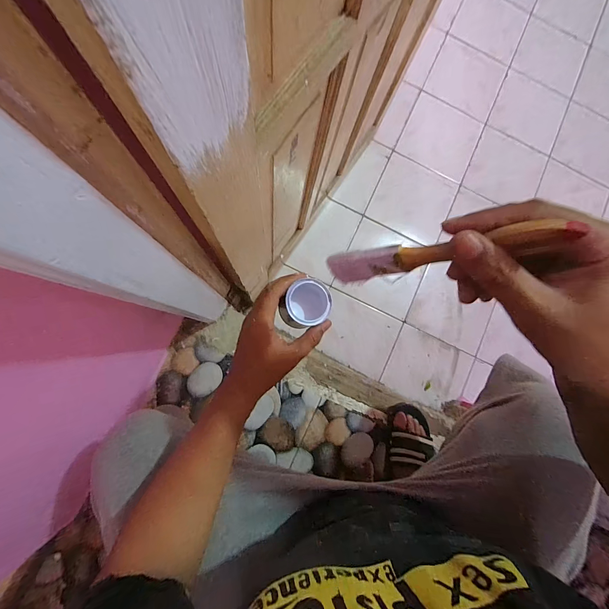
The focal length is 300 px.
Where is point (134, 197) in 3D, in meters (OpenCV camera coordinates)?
(-0.136, -0.086, 0.242)

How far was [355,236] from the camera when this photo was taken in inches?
45.11

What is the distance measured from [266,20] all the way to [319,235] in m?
0.943

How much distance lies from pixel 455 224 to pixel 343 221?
39.12 inches

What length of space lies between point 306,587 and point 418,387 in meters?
0.939

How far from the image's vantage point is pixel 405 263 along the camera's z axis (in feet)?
0.717

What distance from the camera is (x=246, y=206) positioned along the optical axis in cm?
38.1

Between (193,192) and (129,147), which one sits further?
(193,192)

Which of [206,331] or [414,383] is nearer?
[206,331]

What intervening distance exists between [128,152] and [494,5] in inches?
72.68

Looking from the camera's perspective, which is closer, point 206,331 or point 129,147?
point 129,147

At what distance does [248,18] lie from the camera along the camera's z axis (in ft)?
0.659

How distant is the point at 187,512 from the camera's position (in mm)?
330

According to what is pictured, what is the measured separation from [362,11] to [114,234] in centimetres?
35.3

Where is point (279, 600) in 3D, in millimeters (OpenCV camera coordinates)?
(-20, 233, 240)

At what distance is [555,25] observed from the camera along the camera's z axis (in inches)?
53.51

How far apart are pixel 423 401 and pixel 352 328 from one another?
361mm

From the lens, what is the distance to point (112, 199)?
0.222m

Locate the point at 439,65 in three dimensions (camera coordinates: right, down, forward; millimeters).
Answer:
(557, -984, 1255)

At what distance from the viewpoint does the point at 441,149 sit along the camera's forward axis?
1.212m

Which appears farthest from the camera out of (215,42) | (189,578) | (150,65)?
(189,578)

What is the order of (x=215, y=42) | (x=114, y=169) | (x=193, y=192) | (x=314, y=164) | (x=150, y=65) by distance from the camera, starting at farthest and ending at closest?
1. (x=314, y=164)
2. (x=193, y=192)
3. (x=114, y=169)
4. (x=215, y=42)
5. (x=150, y=65)

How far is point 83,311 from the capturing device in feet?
1.666
